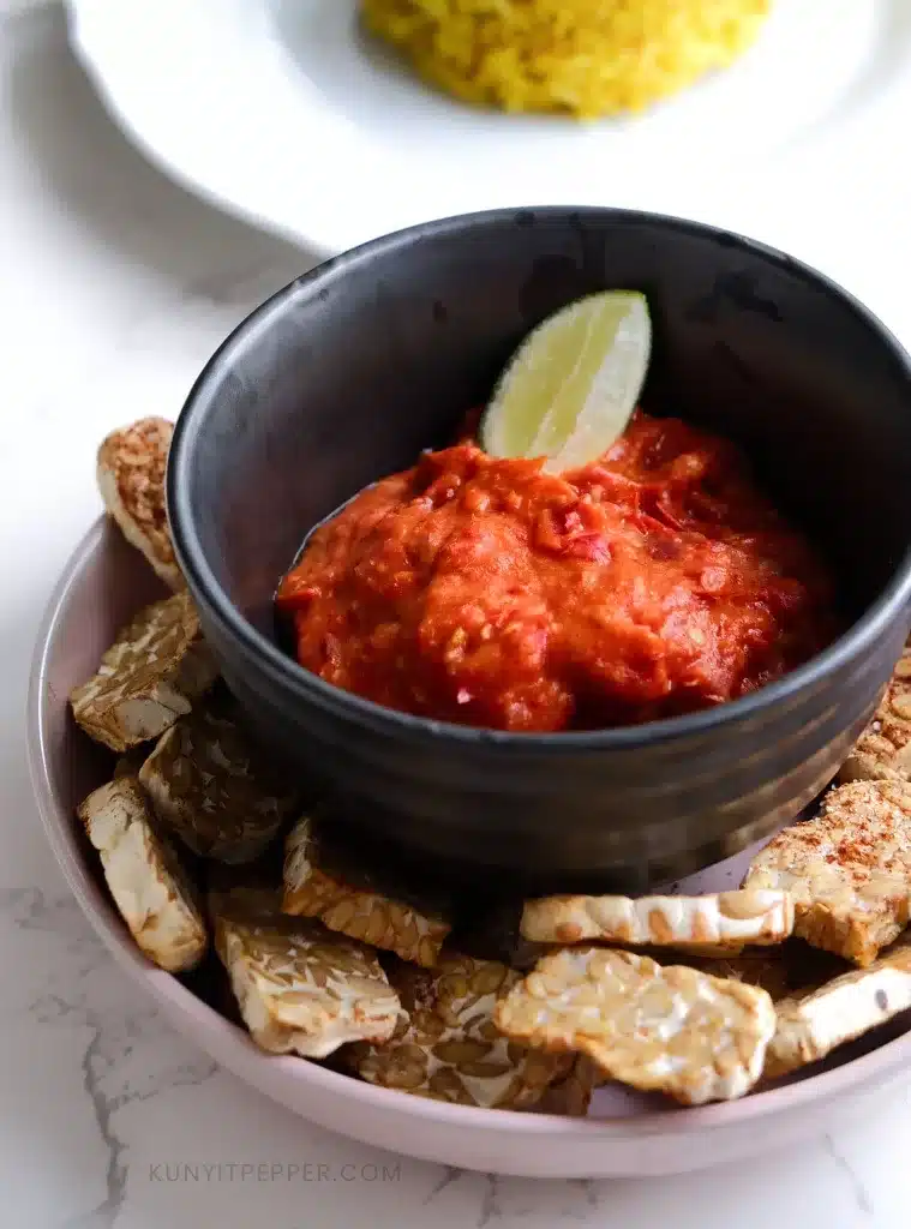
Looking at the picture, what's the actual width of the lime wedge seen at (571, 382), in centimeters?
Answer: The width across the lime wedge seen at (571, 382) works out to 2.4 cm.
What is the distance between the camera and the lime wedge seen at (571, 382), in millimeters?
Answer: From the viewpoint of this photo, the lime wedge seen at (571, 382) is 394 mm away.
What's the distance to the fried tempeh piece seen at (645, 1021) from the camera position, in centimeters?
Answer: The range from the camera to the fried tempeh piece seen at (645, 1021) is 31.6 cm.
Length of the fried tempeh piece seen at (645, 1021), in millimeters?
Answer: The true length of the fried tempeh piece seen at (645, 1021), not its pixel size, is 39 mm.
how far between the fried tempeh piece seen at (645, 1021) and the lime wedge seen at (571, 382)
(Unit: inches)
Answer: The fried tempeh piece seen at (645, 1021) and the lime wedge seen at (571, 382) sit about 5.1 in from each other.
